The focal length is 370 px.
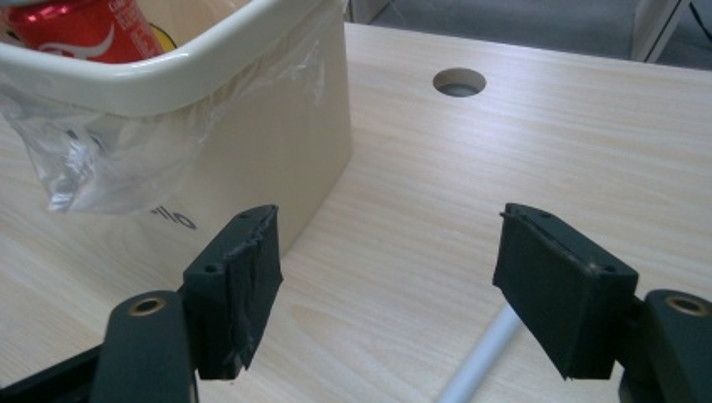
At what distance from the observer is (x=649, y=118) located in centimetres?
29.4

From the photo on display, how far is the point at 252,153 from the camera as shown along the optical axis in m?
0.18

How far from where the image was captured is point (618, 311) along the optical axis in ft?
0.22

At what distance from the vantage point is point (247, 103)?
16.0cm

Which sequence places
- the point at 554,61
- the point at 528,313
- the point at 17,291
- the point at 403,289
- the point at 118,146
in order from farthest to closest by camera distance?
the point at 554,61 → the point at 17,291 → the point at 403,289 → the point at 118,146 → the point at 528,313

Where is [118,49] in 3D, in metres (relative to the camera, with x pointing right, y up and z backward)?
(-0.119, 0.076, -0.181)

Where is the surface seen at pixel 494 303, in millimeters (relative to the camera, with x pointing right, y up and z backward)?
(81, -59, -211)

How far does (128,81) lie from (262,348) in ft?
0.50

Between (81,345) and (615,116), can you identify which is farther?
(615,116)

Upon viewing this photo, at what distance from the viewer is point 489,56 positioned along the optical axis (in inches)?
14.64

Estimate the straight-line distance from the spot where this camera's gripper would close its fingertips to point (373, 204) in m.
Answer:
0.15

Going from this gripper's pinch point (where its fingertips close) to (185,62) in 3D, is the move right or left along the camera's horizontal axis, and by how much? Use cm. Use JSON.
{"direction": "left", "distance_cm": 6.8}

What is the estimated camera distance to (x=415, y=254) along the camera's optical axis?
236 mm

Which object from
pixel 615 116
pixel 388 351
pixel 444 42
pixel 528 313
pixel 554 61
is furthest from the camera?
pixel 444 42

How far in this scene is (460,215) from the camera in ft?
0.82

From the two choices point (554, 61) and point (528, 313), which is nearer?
point (528, 313)

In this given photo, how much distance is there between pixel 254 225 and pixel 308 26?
13.2cm

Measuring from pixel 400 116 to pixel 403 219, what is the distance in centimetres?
11.1

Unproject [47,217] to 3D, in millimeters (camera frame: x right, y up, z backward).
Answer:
(-245, -13, -288)

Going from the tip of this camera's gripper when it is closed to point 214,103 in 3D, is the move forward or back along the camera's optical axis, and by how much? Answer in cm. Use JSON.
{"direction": "forward", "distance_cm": 3.1}

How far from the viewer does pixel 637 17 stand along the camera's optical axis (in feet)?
4.93

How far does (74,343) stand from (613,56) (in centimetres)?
180.0

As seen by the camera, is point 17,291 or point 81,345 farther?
point 17,291

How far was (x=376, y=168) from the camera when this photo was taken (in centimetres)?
28.6

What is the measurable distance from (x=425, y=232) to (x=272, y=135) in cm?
12.0

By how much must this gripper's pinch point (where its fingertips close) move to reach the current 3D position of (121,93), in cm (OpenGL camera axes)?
(-9.0, 4.4, -1.4)

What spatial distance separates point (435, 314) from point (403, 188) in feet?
0.32
